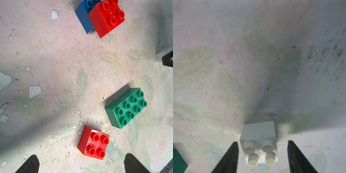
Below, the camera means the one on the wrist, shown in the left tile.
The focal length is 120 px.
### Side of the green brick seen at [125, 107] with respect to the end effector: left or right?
right

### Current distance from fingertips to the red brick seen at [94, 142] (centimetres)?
approximately 5.6 centimetres

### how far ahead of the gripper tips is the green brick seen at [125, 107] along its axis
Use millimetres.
approximately 72 millimetres

